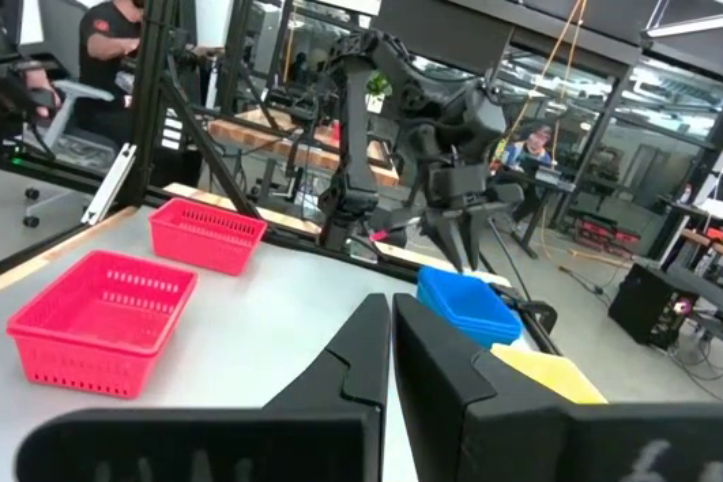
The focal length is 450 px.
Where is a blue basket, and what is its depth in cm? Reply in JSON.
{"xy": [458, 294], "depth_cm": 71.3}
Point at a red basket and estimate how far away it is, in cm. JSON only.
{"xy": [97, 320], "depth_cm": 45.0}
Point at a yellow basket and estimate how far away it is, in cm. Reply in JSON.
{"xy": [552, 369], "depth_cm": 54.9}
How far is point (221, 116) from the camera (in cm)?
174.9
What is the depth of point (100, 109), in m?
2.035
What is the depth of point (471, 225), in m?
0.568
